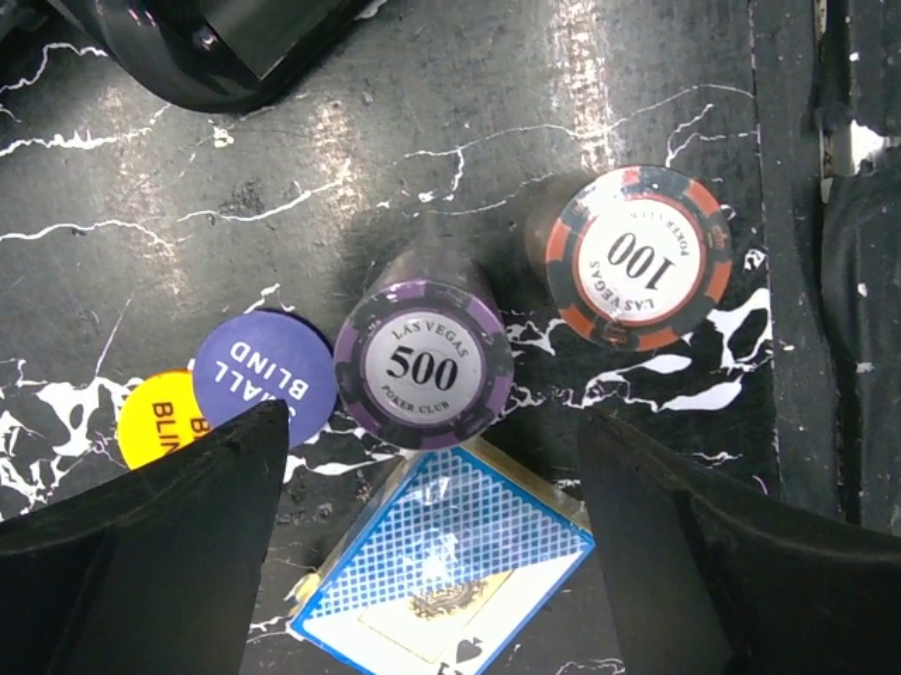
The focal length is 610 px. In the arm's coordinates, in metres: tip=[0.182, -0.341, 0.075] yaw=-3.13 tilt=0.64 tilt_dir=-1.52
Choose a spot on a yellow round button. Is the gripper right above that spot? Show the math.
Yellow round button: pixel (162, 422)
Going straight down, the gripper lands at: (429, 415)
Offset right in the picture ≈ -0.094 m
Offset up in the picture ≈ -0.025 m
Picture right, in the arm's axes = (cos(yaw), sin(yaw)) = (cos(-3.13), sin(-3.13)) = (-1.000, -0.012)
Picture up, in the arm's axes = (-sin(yaw), cos(yaw)) = (0.012, -1.000)
Move = offset right × picture right + offset up × picture up = -0.094 × (-1.000, -0.012) + (-0.025) × (0.012, -1.000) = (0.094, 0.026) m
Target = tip + move = (0.182, -0.341) + (0.094, 0.026) = (0.276, -0.315) m
Length of the move = √(0.094² + 0.026²) = 0.098 m
Lined up (within 0.02 m)? 0.098 ≥ 0.02, so no
